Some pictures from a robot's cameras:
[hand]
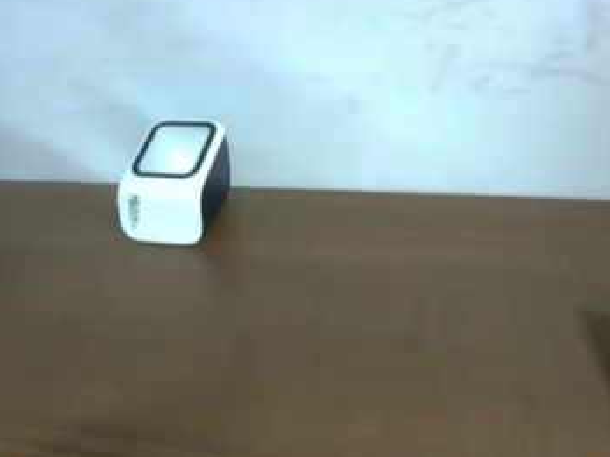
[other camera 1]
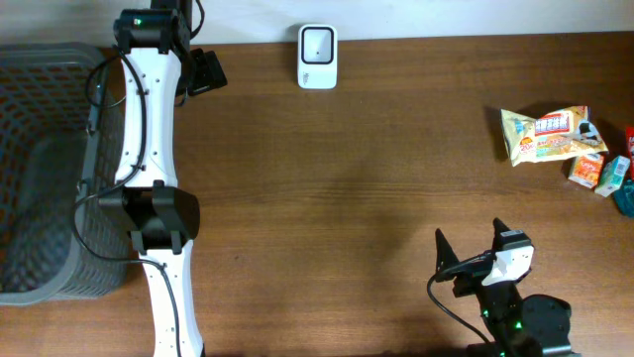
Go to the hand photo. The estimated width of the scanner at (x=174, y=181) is 116mm.
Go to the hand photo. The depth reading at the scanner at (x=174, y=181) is 556mm.
